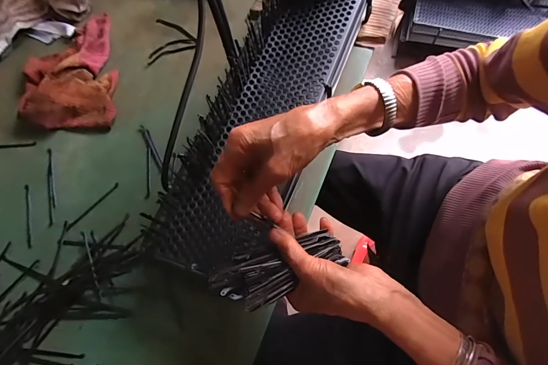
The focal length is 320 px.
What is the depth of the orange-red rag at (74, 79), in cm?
56.3
